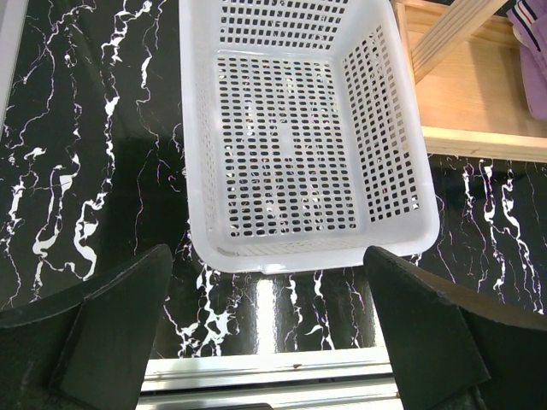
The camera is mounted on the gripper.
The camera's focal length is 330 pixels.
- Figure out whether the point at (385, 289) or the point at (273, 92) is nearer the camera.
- The point at (385, 289).
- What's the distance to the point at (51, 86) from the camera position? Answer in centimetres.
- 40.5 centimeters.
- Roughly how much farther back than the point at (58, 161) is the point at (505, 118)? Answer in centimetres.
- 17.6 centimeters.
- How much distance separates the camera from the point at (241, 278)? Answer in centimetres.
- 40.3 centimeters.
